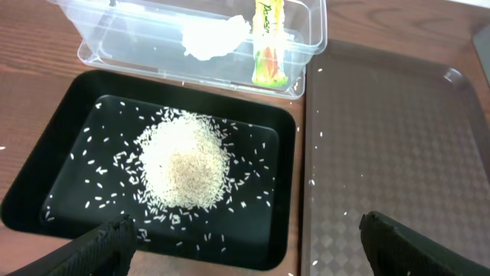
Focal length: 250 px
Does the brown tray at pixel (396, 152) appear on the right-hand side relative to the gripper?
[A] No
[B] Yes
[B] Yes
Which way is the matte black tray at pixel (53, 175) from the fingertips, left or right, and how far?
[A] 0.22 m left
[B] 0.22 m right
[A] 0.22 m left
What is the depth gap between the gripper fingertips and the brown tray at pixel (396, 152), along the approach direction only?
[A] 0.24 m
[B] 0.07 m
[C] 0.45 m
[D] 0.13 m
[A] 0.24 m
